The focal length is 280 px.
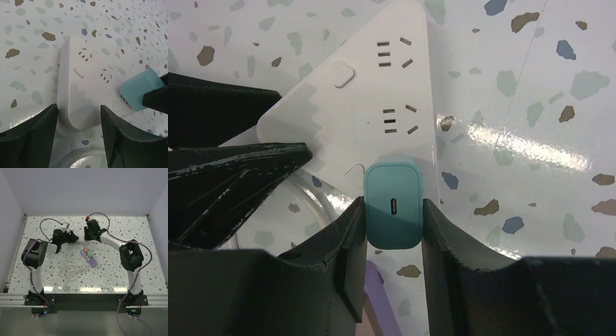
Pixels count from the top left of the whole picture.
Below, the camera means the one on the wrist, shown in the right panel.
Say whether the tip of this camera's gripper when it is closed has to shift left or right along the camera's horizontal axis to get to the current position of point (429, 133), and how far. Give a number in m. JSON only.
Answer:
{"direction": "right", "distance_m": 0.022}

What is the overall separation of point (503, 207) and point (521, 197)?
0.048 feet

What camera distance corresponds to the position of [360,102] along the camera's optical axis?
174 mm

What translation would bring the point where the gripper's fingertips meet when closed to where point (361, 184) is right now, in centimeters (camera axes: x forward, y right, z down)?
(3.1, -2.2, -1.0)

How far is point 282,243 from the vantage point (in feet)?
0.79

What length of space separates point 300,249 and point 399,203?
0.188ft

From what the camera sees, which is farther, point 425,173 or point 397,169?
point 425,173

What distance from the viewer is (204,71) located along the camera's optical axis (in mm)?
235

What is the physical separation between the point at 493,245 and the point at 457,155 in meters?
0.07

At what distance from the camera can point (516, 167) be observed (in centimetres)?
19.9

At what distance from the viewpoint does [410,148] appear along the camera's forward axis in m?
0.17

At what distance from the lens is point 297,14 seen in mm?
214

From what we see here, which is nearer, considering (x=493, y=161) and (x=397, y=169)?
(x=397, y=169)

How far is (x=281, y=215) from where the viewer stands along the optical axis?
9.37 inches

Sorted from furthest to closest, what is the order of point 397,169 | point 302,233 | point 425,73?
point 302,233, point 425,73, point 397,169

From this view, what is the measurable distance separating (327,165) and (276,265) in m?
0.14

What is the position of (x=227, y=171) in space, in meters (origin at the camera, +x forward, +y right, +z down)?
(0.136, -0.085, -0.001)

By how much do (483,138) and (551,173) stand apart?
0.05 metres

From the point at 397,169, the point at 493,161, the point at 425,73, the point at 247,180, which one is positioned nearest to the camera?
the point at 397,169

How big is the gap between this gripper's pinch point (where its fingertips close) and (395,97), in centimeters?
6.9

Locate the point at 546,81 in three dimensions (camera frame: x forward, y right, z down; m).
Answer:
(0.189, 0.103, -0.063)

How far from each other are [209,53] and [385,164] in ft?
0.69

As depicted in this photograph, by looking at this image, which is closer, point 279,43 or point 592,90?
point 592,90

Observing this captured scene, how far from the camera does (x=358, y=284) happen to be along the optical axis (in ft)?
0.37

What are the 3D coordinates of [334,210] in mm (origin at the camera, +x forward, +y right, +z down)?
(228, -52, 32)

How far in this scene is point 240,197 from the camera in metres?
0.15

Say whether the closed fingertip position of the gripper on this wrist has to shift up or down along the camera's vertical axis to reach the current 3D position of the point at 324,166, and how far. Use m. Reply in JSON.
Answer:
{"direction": "up", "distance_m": 0.021}
